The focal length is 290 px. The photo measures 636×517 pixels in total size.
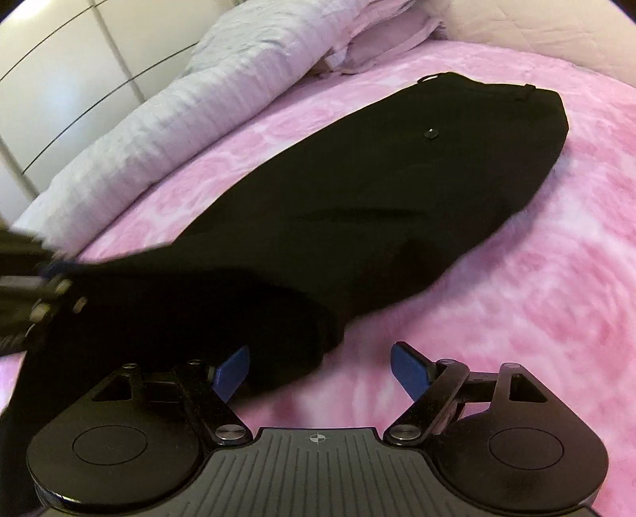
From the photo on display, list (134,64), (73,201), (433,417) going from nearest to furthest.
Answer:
(433,417), (73,201), (134,64)

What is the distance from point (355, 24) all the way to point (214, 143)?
15.52 inches

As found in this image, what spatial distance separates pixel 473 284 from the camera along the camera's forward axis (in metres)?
0.170

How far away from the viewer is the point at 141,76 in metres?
1.375

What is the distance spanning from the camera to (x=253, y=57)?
0.444m

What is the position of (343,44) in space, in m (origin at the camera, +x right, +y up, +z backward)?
(0.076, 0.476, -0.489)

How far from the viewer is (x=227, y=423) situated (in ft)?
0.197

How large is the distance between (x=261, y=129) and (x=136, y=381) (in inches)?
18.21

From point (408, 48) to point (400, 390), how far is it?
30.09 inches

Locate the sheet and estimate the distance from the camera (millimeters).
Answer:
(516, 298), 152 millimeters

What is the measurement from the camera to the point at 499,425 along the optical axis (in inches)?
1.98

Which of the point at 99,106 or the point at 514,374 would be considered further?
the point at 99,106

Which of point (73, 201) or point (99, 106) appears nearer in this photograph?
point (73, 201)

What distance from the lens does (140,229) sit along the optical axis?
368mm

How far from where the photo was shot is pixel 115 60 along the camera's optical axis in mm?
1217

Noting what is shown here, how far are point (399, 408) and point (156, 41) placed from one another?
85.00 inches

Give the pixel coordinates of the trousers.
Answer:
(357, 198)

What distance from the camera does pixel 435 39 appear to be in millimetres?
609

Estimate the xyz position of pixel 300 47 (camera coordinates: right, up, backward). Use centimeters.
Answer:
(-1.4, 44.0, -46.5)
